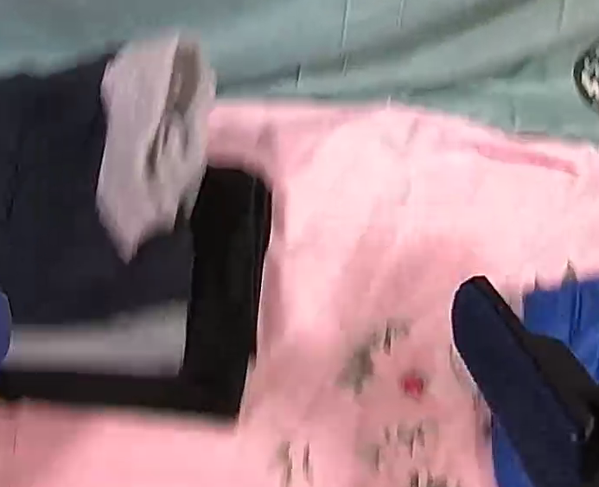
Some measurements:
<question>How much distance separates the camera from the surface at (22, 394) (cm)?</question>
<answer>28.3 centimetres</answer>
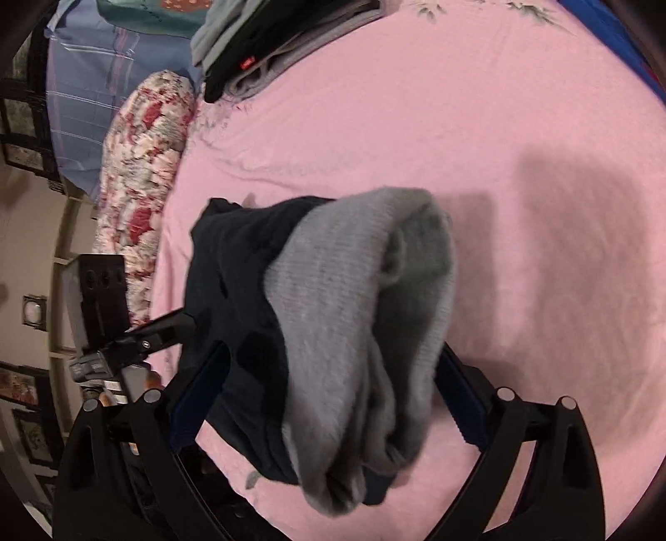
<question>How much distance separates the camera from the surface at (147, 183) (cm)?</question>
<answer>44.4 centimetres</answer>
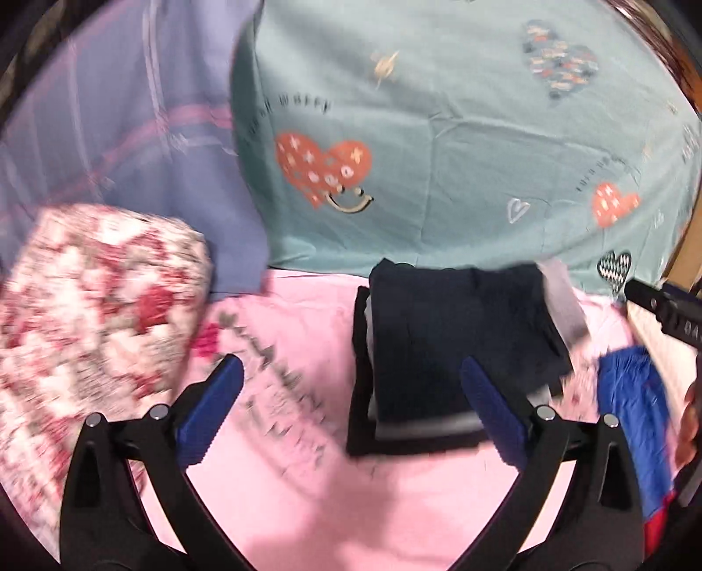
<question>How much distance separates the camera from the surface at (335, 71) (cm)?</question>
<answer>28.8 centimetres</answer>
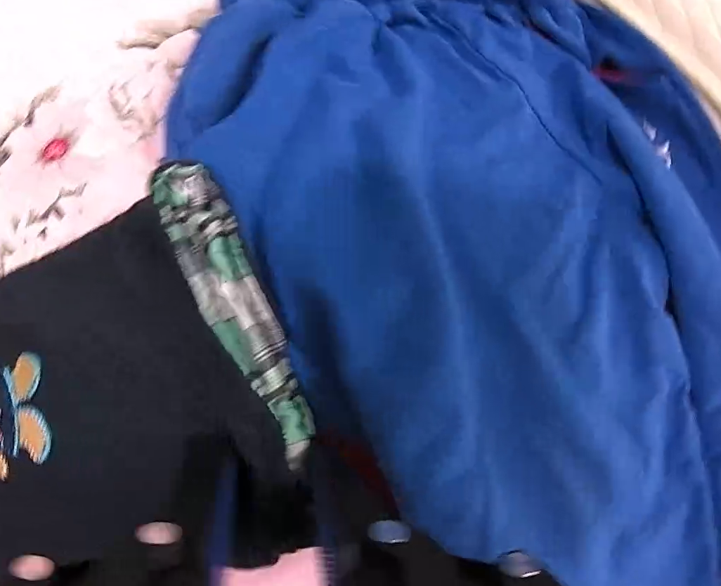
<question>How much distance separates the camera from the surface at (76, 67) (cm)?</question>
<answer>17.7 centimetres</answer>
